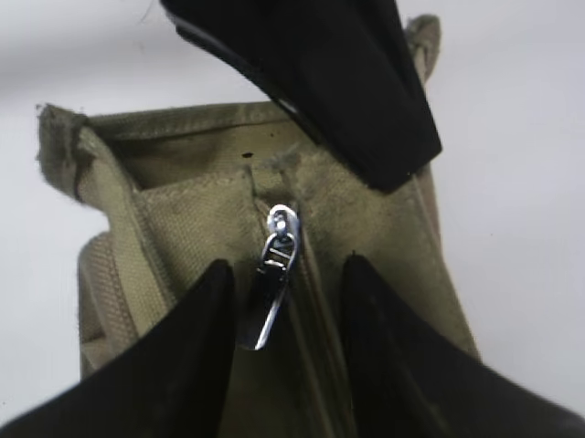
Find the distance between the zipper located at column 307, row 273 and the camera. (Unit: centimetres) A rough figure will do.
Maybe 12 centimetres.
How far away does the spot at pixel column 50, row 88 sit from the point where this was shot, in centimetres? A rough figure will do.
34 centimetres from the camera.
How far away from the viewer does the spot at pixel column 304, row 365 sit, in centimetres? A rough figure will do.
The spot at pixel column 304, row 365 sits about 12 centimetres away.
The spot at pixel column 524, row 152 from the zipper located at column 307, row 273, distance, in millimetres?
approx 304 millimetres
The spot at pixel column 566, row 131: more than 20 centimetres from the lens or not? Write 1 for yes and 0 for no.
1
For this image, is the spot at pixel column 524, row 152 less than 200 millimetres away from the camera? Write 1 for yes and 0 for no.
0
